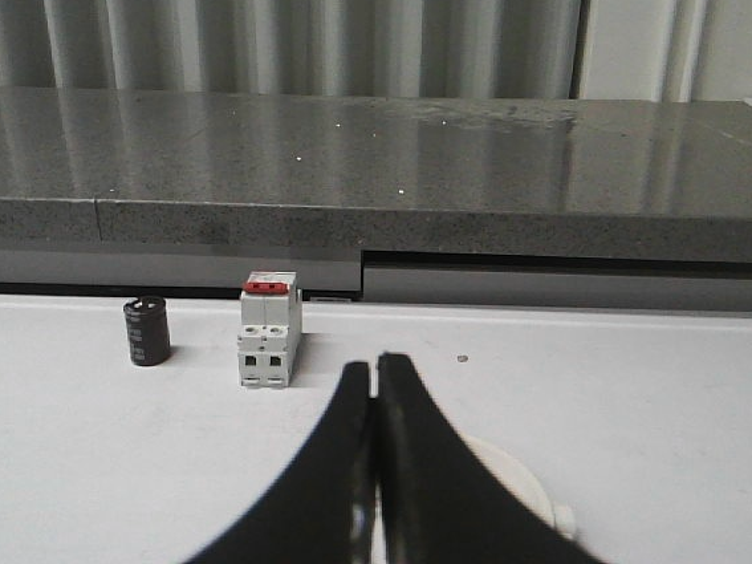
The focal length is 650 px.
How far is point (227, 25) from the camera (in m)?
1.13
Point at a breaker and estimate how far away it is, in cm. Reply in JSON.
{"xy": [271, 299], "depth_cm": 46.5}
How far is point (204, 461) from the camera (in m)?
0.40
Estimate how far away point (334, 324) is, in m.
0.56
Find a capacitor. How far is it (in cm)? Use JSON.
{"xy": [146, 324], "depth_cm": 48.4}
